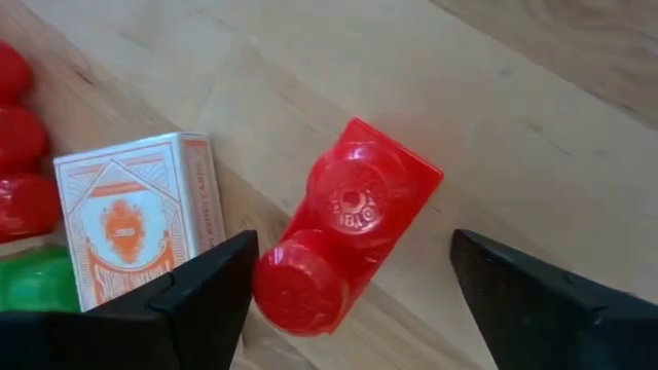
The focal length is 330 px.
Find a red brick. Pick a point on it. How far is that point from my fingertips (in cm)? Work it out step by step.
Where the fingertips would meet: pixel (362, 246), depth: about 11.0 cm
Red brick: pixel (344, 231), depth: about 8.9 cm
Ahead = object depth - fingertip depth = 8.9 - 11.0 = -2.1 cm
Right of the fingertips: about -0.6 cm
Down from the fingertips: about -0.7 cm
Total distance = sqrt(ahead^2 + right^2 + down^2) = sqrt((-2.1)^2 + (-0.6)^2 + (-0.7)^2) = 2.3 cm
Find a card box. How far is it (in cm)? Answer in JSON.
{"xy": [135, 217], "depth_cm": 12.8}
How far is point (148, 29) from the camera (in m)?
0.14
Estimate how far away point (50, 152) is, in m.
0.16
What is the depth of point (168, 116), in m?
0.14
